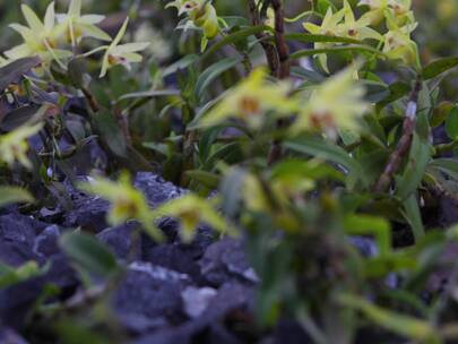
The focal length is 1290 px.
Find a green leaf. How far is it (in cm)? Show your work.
Pixel: (335, 51)
Endpoints: (290, 56), (380, 51)
Span in pixels = √((380 - 290)² + (56 - 51)²) = 90 px
Actual span ≈ 4.1 cm
Depth = focal length · actual span / span in pixels = 1290 · 4.1 / 90 = 58.8 cm
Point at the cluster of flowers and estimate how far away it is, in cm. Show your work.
Pixel: (282, 102)
Endpoints: (202, 118), (368, 104)
Span in pixels = √((368 - 202)² + (118 - 104)²) = 167 px
Actual span ≈ 6.0 cm
Depth = focal length · actual span / span in pixels = 1290 · 6.0 / 167 = 46.3 cm
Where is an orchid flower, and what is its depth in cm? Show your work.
Pixel: (251, 101)
Endpoints: (201, 119), (290, 88)
Span in pixels = √((290 - 201)² + (119 - 88)²) = 94 px
Actual span ≈ 3.4 cm
Depth = focal length · actual span / span in pixels = 1290 · 3.4 / 94 = 46.7 cm
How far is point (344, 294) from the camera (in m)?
0.466
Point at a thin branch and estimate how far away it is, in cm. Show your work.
Pixel: (402, 142)
Endpoints: (382, 191), (420, 80)
Span in pixels = √((420 - 382)² + (191 - 80)²) = 117 px
Actual span ≈ 5.3 cm
Depth = focal length · actual span / span in pixels = 1290 · 5.3 / 117 = 58.4 cm
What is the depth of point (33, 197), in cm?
63.9
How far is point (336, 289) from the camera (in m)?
0.470
